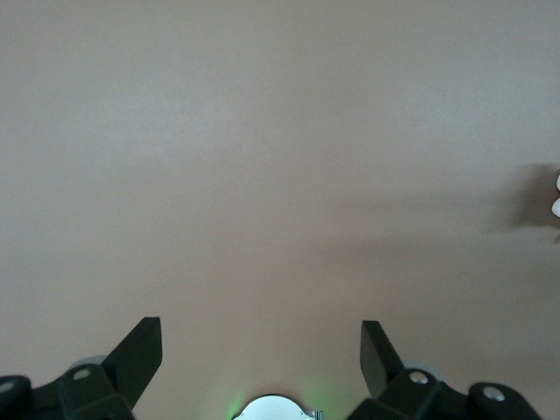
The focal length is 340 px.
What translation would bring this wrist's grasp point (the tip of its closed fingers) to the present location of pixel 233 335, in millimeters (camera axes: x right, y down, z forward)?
(-89, 183, 518)

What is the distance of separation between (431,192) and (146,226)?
0.545 metres

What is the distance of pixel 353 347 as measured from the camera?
68.7 centimetres

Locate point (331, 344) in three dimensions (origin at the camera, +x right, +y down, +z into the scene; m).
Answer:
(0.098, 0.265, 0.685)

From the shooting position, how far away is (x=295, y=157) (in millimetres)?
627

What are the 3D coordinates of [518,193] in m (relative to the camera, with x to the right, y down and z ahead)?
(0.448, -0.038, 0.638)

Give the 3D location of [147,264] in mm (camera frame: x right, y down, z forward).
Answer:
(-263, 99, 658)

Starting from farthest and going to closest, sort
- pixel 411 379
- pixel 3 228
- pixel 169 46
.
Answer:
pixel 3 228 > pixel 169 46 > pixel 411 379

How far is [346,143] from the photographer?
623 mm

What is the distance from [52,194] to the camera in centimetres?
63.8

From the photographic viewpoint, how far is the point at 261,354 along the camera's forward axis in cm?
68.9

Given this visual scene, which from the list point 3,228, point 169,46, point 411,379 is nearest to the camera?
point 411,379

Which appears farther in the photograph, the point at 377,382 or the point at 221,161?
the point at 221,161

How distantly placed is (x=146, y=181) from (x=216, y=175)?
0.434 ft

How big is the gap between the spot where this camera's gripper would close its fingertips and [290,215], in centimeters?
48.4

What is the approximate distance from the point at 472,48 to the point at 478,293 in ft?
1.513

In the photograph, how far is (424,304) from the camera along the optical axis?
0.672m

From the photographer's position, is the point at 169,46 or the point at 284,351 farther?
the point at 284,351

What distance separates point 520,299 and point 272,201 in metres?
0.531

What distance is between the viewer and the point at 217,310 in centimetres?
67.3

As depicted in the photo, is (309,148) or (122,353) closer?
(122,353)

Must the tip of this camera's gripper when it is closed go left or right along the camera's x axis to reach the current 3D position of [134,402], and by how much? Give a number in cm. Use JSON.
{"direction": "left", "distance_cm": 4.4}

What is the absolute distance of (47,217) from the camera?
0.644 metres

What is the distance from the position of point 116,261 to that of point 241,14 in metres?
0.512

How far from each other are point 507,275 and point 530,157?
0.231 meters

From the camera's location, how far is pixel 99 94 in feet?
1.996

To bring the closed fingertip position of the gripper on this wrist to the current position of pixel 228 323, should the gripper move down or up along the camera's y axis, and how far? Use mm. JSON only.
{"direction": "down", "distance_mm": 157}
